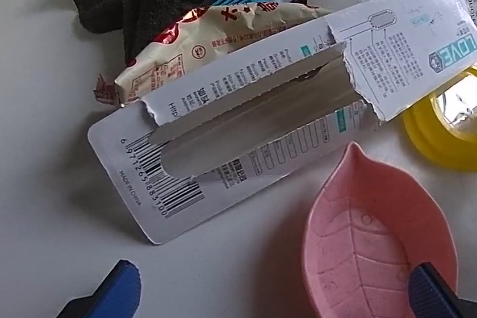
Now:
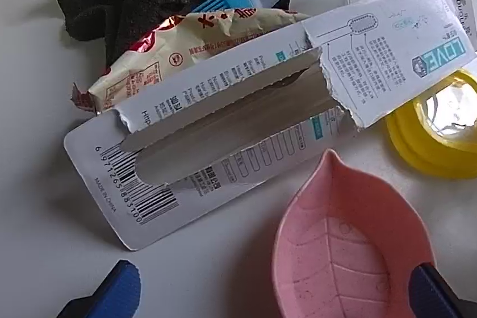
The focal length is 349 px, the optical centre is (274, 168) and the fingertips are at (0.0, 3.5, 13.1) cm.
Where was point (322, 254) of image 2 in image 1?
[345, 245]
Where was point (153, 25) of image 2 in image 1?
[174, 17]
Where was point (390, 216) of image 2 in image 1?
[411, 207]
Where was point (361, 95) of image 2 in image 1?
[382, 89]
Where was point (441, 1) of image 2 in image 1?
out of view
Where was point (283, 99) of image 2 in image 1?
[306, 92]
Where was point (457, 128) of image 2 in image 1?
[470, 122]
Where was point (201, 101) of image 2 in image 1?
[229, 94]
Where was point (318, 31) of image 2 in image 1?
[341, 26]
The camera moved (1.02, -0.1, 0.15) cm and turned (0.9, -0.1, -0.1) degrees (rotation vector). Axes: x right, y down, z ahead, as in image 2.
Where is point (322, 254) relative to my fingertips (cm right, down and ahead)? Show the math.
In image 1: (345, 245)
Lens distortion: small
With the camera's turn undone = (345, 245) rotated by (-0.9, 0.1, 0.1) degrees = (346, 251)
Parallax in x = 346 − 322 = 24 px
Pixels from centre = 346 − 274 = 72 px
Depth = (focal length × move right − pixels from centre × move ahead) / parallax = (349 × 1.02 − 72 × 0.15) / 24 = (355.98 − 10.8) / 24 = 345.18 / 24 = 14.4 cm
Right of the camera ≈ 2.0 cm
Down from the camera ≈ 3.7 cm
Offset = (right, down, depth) − fingertips = (2.0, 3.7, 14.4) − (0.0, 3.5, 13.1) = (2.0, 0.2, 1.3) cm
Between the fingers? maybe
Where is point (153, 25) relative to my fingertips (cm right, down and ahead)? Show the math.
In image 1: (174, 17)
Lens distortion: too large to triangulate
Estimated depth ≈ 14.1 cm
Right of the camera ≈ -5.5 cm
Down from the camera ≈ -6.4 cm
Offset = (right, down, depth) − fingertips = (-5.5, -6.4, 14.1) − (0.0, 3.5, 13.1) = (-5.5, -9.9, 1.0) cm
Between the fingers? no
